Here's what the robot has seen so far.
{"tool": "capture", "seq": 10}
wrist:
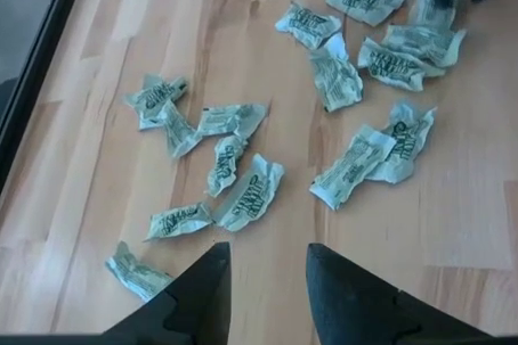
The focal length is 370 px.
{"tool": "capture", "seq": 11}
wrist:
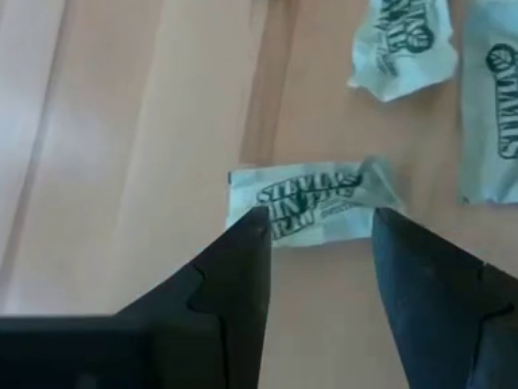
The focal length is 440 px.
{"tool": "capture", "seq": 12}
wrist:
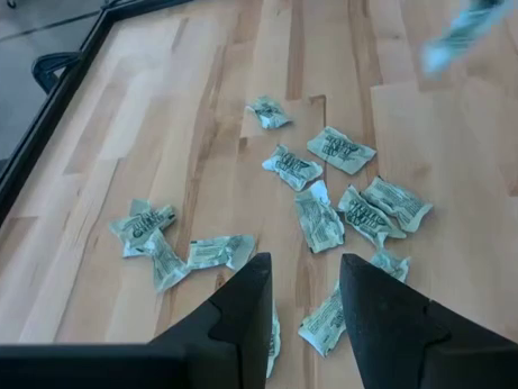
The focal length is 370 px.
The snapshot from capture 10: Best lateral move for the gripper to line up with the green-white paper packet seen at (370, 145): right.
